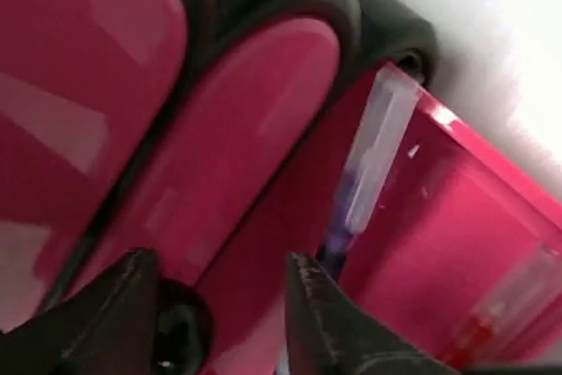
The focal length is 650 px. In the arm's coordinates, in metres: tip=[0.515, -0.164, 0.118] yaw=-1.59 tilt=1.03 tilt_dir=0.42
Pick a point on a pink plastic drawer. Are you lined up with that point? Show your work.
Pink plastic drawer: pixel (465, 239)
Going straight down, the gripper lands at: (375, 242)
Error right in the picture ≈ 0.029 m
Error up in the picture ≈ 0.002 m
Picture right, in the arm's axes = (cos(yaw), sin(yaw)) = (cos(-1.59), sin(-1.59)) = (-0.019, -1.000)
Picture up, in the arm's axes = (-sin(yaw), cos(yaw)) = (1.000, -0.019)
Move = error right × picture right + error up × picture up = 0.029 × (-0.019, -1.000) + 0.002 × (1.000, -0.019) = (0.001, -0.029) m
Target = tip + move = (0.515, -0.164) + (0.001, -0.029) = (0.516, -0.193) m
Length of the move = √(0.001² + (-0.029)²) = 0.029 m
Lined up (within 0.02 m)? 0.029 ≥ 0.02, so no
